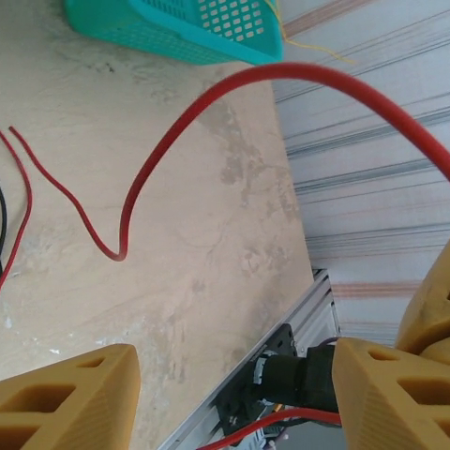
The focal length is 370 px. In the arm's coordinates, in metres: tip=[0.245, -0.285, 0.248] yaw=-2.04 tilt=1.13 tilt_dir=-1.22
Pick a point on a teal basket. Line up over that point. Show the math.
Teal basket: at (194, 32)
Going straight down, the gripper lands: left of the image
Offset right in the image: about 0.109 m
Offset up in the image: about 0.247 m
Image right, in the arm's axes = (cos(yaw), sin(yaw)) = (cos(-2.04), sin(-2.04)) = (-0.452, -0.892)
Image up, in the arm's axes = (-sin(yaw), cos(yaw)) = (0.892, -0.452)
Move = offset right * image right + offset up * image up = 0.109 * (-0.452, -0.892) + 0.247 * (0.892, -0.452) = (0.171, -0.209) m
Target = tip + move = (0.245, -0.285) + (0.171, -0.209) = (0.416, -0.494) m
Length of the move = sqrt(0.171^2 + (-0.209)^2) = 0.270 m
Lined up before moving (within 0.02 m)? 0.270 >= 0.02, so no
